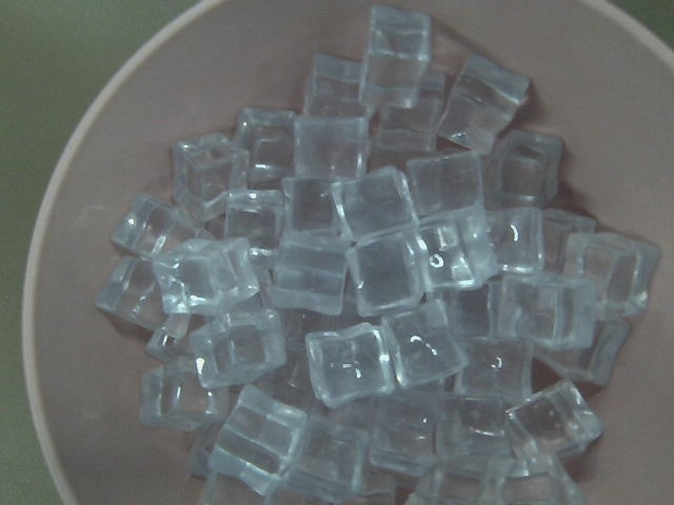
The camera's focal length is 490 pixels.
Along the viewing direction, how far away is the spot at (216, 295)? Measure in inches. 6.3in
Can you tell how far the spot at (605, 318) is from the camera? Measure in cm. 16.5cm
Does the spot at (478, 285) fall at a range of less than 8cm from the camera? No
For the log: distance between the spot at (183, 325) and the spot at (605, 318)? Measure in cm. 14.3cm
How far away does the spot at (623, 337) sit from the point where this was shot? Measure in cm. 16.6cm
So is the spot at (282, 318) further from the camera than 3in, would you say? Yes
